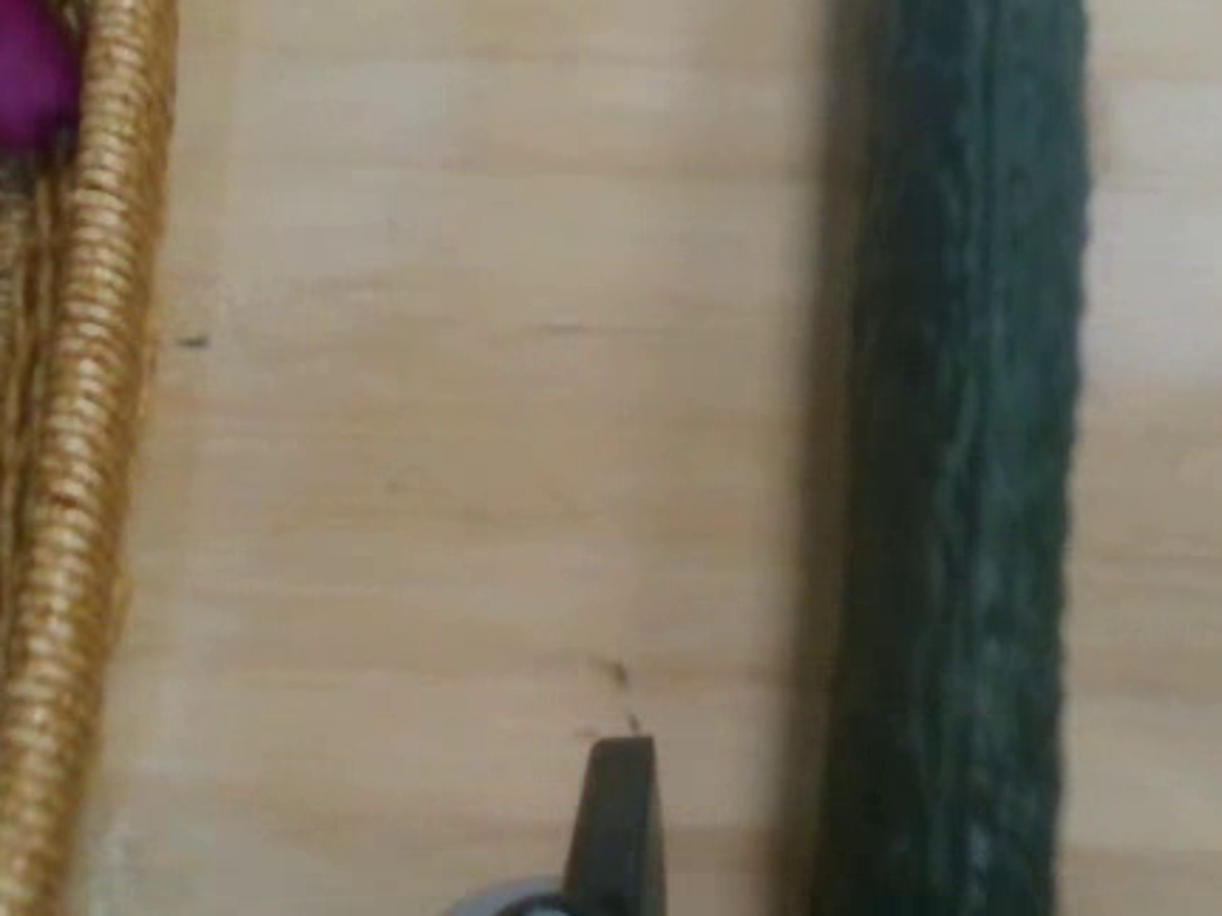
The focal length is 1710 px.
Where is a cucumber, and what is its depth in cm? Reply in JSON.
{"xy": [931, 891], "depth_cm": 24.5}
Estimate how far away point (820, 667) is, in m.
0.28
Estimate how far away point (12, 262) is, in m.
0.30
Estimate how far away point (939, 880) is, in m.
0.24
